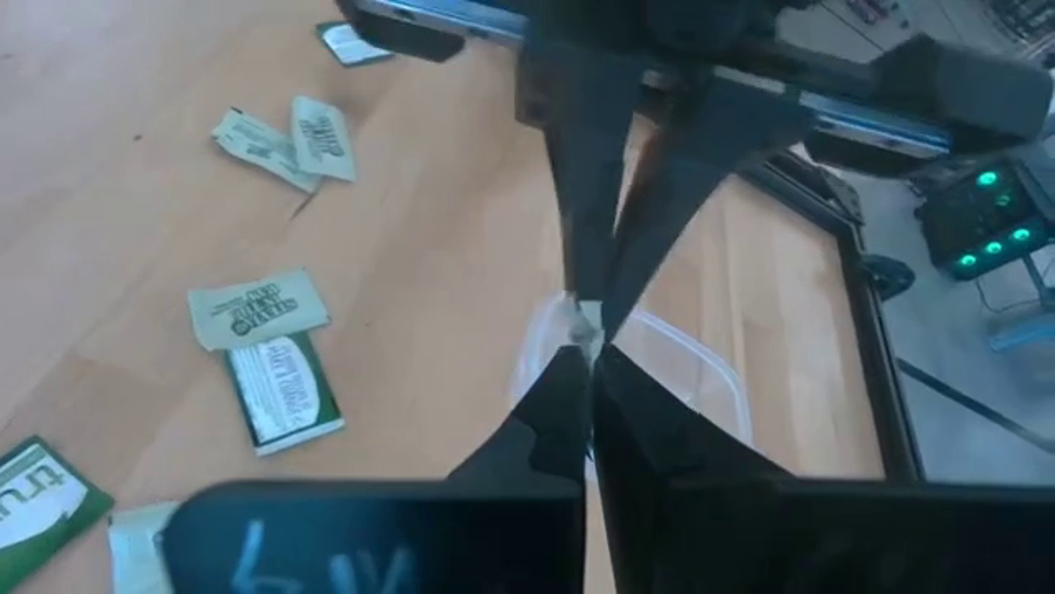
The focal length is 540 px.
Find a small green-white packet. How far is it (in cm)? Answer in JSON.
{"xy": [290, 411], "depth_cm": 25.0}
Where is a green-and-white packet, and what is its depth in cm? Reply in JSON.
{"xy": [243, 134], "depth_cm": 30.9}
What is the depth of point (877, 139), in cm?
15.8
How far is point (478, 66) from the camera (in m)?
0.450
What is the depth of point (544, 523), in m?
0.035
